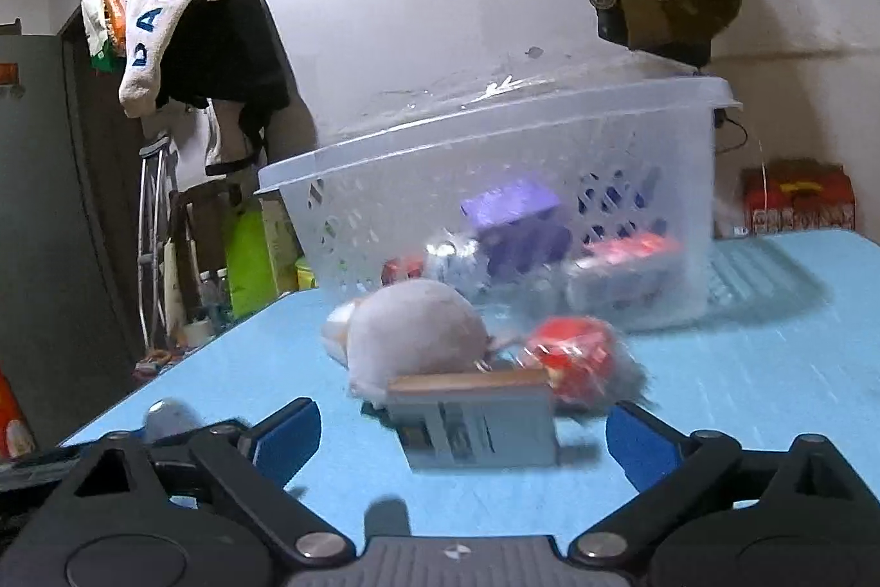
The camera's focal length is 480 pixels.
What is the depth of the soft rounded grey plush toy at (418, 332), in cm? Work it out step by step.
True size ≈ 6.2 cm
Endpoints: (348, 359), (475, 311)
Size in pixels = √((475 − 348)² + (359 − 311)²) = 136 px
Distance from the camera = focal length × true size ÷ size in pixels = 480 × 6.2 ÷ 136 = 21.9 cm
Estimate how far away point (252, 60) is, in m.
1.061
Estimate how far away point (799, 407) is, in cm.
14.9
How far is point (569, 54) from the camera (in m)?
0.938
